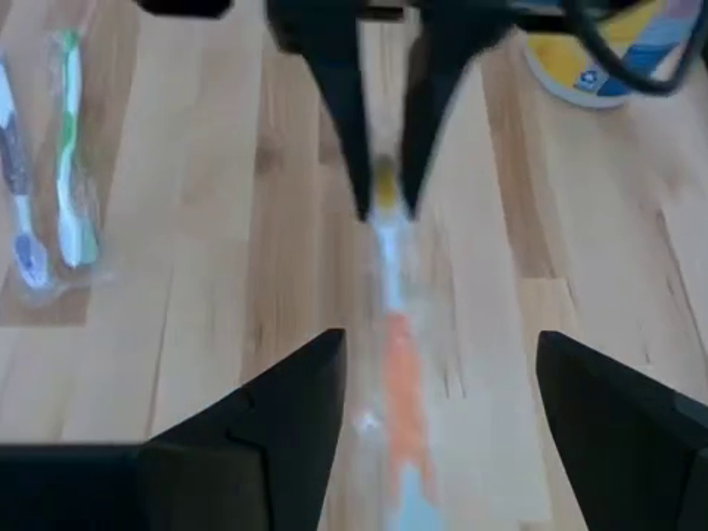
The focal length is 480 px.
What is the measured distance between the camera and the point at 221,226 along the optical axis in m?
0.312

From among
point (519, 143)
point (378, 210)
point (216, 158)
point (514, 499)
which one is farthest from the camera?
point (519, 143)

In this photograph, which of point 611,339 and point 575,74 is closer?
point 611,339

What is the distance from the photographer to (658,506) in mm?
60

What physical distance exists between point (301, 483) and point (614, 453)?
0.049 meters

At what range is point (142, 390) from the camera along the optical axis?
0.270 metres

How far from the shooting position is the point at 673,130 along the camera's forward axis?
1.243ft

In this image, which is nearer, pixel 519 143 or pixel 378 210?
pixel 378 210

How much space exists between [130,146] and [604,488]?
0.335 m

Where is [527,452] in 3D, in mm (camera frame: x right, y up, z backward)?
(102, -110, -272)

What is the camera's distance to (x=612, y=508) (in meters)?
0.071

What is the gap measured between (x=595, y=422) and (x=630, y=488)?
1.2 cm

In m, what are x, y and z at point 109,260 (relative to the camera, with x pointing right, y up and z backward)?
(-0.144, 0.003, -0.297)

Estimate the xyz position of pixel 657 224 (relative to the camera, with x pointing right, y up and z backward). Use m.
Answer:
(0.229, 0.031, -0.341)

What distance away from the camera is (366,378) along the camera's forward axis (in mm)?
282

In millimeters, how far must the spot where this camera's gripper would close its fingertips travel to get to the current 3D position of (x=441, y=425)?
185

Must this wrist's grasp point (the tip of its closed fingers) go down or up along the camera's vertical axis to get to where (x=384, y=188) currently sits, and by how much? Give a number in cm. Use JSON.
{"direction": "up", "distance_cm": 4.9}

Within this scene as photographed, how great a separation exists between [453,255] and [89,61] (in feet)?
0.947

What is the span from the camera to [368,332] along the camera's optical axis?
0.293 meters

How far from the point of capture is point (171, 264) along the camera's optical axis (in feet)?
0.982

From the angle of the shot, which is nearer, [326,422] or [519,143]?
[326,422]

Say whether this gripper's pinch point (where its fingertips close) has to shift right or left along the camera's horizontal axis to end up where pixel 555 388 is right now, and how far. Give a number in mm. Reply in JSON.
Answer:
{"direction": "right", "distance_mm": 19}

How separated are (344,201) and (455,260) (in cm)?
8.4

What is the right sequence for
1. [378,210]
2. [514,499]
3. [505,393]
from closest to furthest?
[378,210], [514,499], [505,393]

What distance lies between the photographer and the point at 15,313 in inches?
11.06

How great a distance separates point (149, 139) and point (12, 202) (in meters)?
0.087

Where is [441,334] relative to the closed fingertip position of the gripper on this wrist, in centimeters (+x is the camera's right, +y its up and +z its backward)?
(3.5, -2.4, -18.8)
